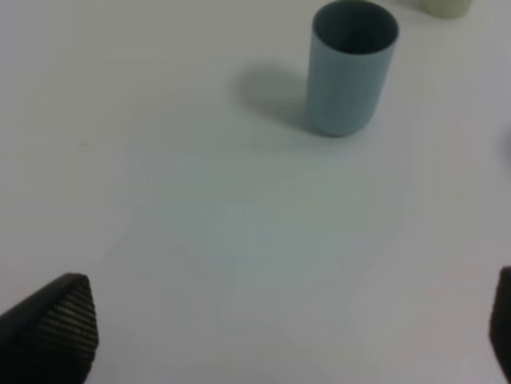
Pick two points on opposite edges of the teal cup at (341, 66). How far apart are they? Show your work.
Real size ~ 6.1 cm
Edges: (309, 64), (387, 71)
Size in the image = sqrt((387 - 309)**2 + (71 - 64)**2) = 78 px
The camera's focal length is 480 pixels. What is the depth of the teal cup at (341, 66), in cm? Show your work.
Depth = focal length * real size / size in the image = 480 * 6.1 / 78 = 37.5 cm
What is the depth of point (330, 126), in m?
0.42
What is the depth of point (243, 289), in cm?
33.2
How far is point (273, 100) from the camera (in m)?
0.46
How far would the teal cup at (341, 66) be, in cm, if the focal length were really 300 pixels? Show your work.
Depth = focal length * real size / size in the image = 300 * 6.1 / 78 = 23.5 cm
